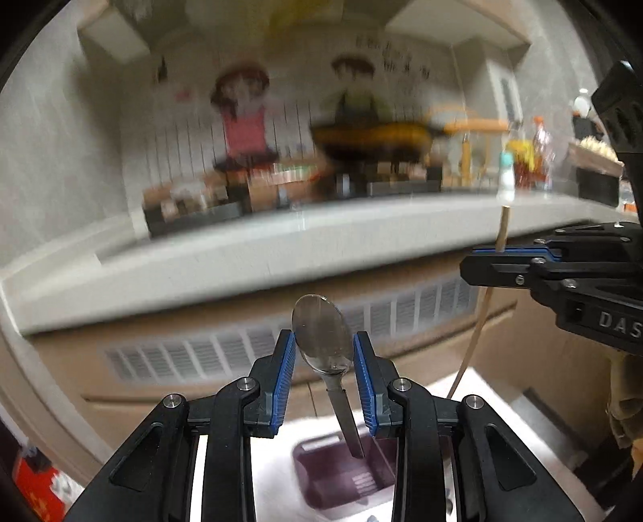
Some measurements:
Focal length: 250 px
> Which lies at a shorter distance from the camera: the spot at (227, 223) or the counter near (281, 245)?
the counter near (281, 245)
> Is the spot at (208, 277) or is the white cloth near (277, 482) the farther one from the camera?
the white cloth near (277, 482)
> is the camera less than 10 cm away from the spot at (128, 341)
no
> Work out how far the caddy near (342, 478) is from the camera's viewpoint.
25.1 cm
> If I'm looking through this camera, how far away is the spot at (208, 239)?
20.3 cm
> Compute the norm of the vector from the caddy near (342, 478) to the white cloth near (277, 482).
9.2 cm
